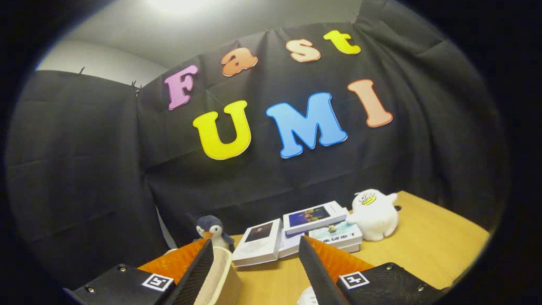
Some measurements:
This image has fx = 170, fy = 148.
> Compute the depth of the white plush toy at x=374, y=214 in camera coordinates. Tell me briefly.
About 43.9 cm from the camera.
> How far away from the viewer does the small penguin plush at x=212, y=230 sit? Tell me briefly.
About 54.6 cm.
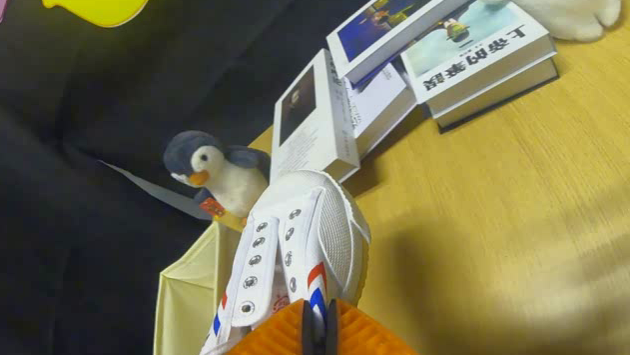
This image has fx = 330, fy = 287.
> Compute the depth of the wooden table at x=571, y=202 in camera coordinates. Tell me briefly.
About 22.8 cm from the camera.
> How far away from the viewer does point x=352, y=336 sit? Tell me briefly.
About 10.9 cm.
